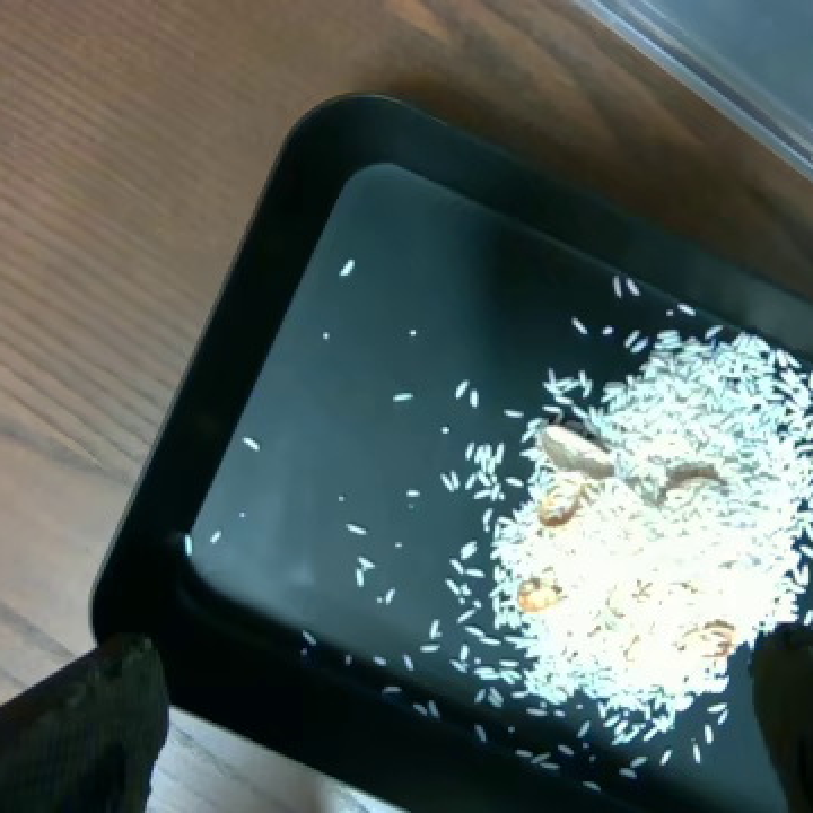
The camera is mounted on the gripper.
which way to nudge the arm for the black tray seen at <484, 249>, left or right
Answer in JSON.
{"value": "right"}

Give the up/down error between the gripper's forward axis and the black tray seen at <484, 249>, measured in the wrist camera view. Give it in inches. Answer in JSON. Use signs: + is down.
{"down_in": -0.5}

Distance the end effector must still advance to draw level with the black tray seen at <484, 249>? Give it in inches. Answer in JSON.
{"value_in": 6.6}

